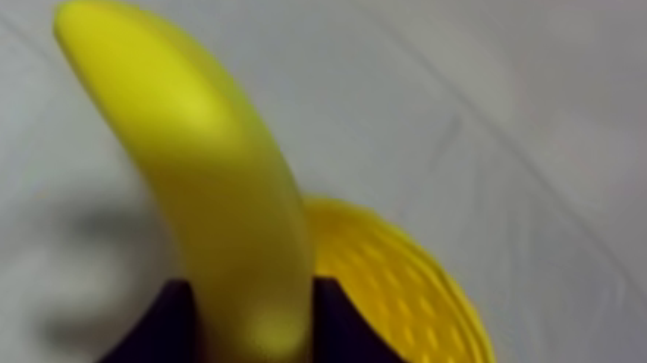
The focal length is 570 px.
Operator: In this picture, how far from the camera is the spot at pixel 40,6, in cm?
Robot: 33.6
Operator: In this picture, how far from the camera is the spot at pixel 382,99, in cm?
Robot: 41.7
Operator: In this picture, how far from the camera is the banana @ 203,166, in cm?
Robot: 11.6
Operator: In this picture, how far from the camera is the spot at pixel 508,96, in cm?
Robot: 42.6
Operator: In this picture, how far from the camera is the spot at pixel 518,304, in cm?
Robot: 42.8
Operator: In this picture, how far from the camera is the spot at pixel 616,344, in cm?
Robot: 46.4
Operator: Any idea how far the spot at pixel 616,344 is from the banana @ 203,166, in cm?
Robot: 48.4
